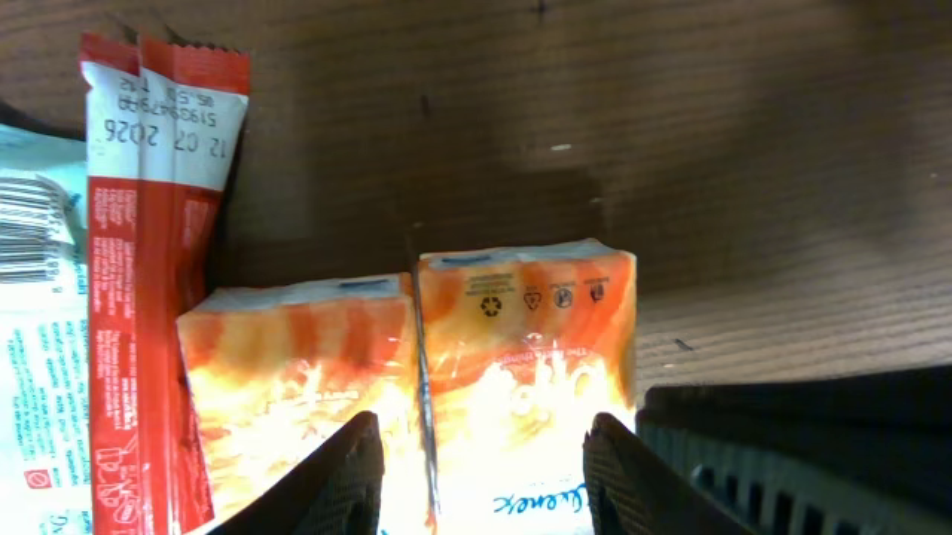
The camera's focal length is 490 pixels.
Should the hand be moved left or right to match up with the barcode?
Left.

Forward gap along the gripper's pointing direction between gripper tips and the barcode, in centimetres?
About 2.7 cm.

Gripper frame: the barcode's up/down offset from the tool axis, in centimetres?
4.0 cm up.

